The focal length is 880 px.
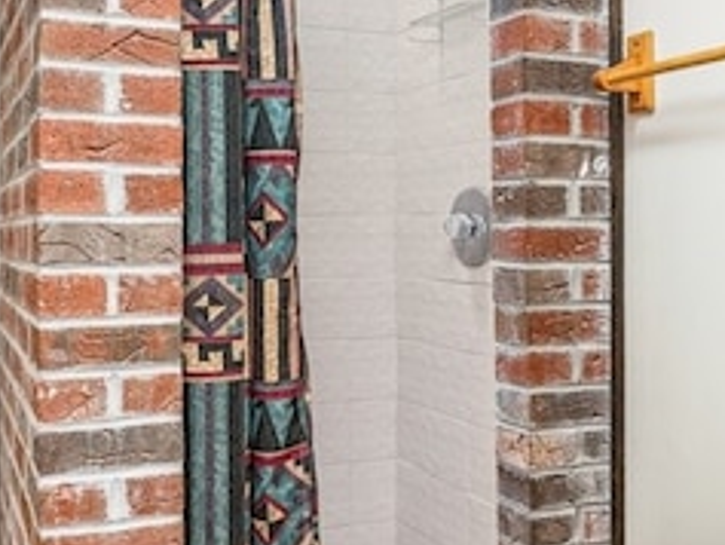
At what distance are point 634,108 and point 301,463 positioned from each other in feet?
3.07

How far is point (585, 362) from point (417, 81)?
1.02 m

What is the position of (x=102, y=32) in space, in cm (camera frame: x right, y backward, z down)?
(-37, -120, -35)

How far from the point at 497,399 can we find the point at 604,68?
2.24 ft

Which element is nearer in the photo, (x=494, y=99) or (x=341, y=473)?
(x=494, y=99)

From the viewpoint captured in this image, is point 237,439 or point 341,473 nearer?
point 237,439

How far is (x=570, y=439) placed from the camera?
1.76m

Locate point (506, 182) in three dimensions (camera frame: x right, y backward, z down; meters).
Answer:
(0.27, -1.74, -0.18)

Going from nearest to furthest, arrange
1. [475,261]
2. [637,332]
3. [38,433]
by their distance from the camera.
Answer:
[38,433] → [637,332] → [475,261]

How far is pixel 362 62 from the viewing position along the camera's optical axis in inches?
98.0

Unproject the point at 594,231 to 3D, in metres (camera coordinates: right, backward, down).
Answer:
(0.44, -1.78, -0.09)

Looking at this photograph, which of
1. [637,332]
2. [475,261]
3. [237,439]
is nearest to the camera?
[237,439]

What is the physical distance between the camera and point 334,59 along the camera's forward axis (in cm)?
244

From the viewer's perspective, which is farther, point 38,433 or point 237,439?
point 237,439

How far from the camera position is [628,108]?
1785mm

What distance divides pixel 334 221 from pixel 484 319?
0.53 m

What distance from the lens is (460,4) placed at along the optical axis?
2.27 m

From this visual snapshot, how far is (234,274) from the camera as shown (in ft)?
4.59

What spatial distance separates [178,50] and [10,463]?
900 millimetres

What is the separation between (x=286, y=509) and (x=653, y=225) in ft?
2.84

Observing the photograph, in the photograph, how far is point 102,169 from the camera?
1.21 metres

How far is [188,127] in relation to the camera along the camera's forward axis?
1.35 m

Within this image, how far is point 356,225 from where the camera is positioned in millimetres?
2504
